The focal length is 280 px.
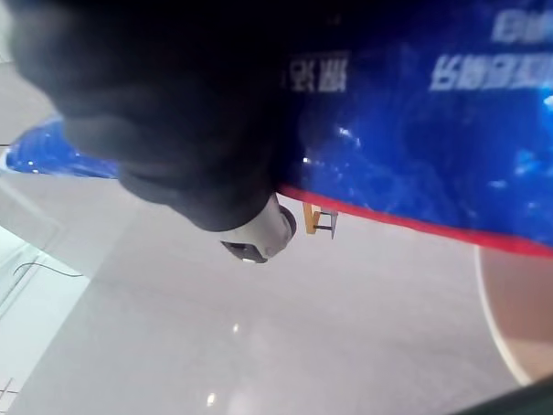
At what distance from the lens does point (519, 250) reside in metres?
0.069

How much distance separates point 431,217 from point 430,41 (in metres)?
0.041

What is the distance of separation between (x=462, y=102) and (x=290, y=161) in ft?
0.141

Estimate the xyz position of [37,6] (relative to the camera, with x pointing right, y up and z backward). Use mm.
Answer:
(-34, 29, -38)

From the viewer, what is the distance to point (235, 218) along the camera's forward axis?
8.2 cm

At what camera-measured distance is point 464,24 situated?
0.060 meters

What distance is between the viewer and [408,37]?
6.3 cm

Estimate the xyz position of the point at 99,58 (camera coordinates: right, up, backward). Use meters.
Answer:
(-0.030, 0.026, -0.047)

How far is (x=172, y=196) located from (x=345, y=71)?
5.5 cm

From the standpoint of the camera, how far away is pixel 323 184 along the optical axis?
80mm

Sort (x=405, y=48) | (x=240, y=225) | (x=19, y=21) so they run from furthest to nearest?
(x=240, y=225) > (x=405, y=48) > (x=19, y=21)

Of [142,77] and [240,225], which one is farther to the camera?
[240,225]

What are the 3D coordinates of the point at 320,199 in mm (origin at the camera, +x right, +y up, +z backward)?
(13, 2, -81)

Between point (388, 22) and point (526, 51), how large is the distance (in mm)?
29

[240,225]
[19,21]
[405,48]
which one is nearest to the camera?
[19,21]

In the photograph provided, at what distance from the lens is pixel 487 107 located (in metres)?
0.062

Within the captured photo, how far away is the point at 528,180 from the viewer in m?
0.061

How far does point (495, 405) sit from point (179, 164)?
0.380 feet

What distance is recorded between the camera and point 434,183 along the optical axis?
69 mm

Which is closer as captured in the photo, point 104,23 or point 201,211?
point 104,23

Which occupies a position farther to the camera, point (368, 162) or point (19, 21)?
point (368, 162)

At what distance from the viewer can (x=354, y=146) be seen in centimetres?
7.2
